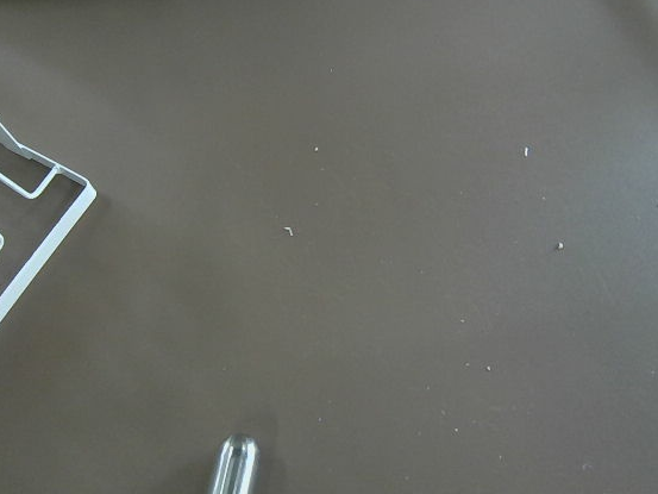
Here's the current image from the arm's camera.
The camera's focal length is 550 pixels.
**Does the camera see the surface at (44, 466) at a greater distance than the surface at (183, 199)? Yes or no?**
No

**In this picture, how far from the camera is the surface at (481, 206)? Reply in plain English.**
It's about 14.7in away.

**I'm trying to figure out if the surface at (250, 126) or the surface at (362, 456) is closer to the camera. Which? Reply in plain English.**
the surface at (362, 456)

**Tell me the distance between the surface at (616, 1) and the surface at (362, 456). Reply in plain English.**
It's about 15.8in.

